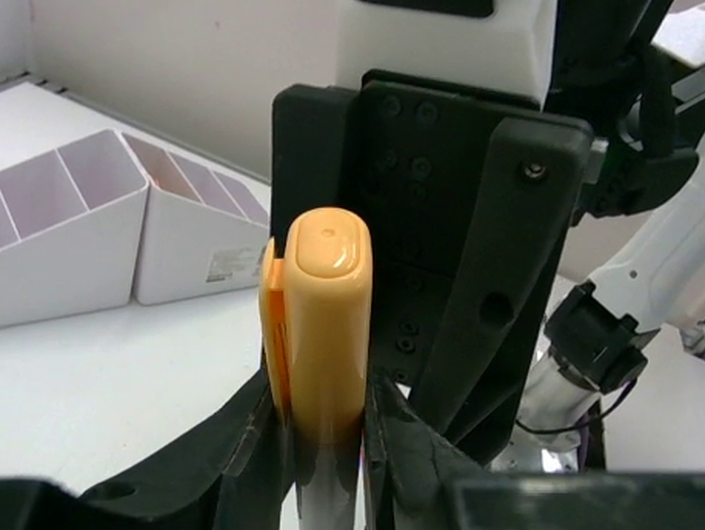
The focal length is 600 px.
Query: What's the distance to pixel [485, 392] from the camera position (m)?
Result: About 0.169 metres.
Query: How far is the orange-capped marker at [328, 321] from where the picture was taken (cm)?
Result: It's roughly 9.3 centimetres from the lens.
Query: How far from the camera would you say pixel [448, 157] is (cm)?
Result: Somewhere near 15.9 centimetres.
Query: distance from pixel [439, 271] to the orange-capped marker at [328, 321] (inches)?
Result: Somewhere around 3.4 inches.
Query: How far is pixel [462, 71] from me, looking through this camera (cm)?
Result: Looks like 15.5 centimetres.
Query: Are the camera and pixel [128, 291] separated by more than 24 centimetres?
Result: Yes
